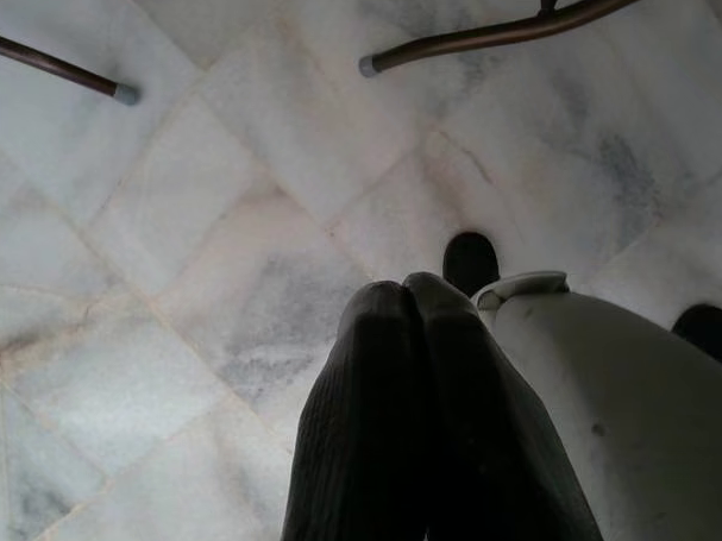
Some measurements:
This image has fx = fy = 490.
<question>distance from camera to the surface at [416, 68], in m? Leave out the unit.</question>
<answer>0.615</answer>
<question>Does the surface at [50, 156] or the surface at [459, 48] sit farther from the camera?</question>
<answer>surface at [50, 156]</answer>
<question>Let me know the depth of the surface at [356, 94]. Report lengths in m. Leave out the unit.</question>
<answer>0.623</answer>
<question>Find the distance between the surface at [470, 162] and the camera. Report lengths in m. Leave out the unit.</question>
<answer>0.614</answer>
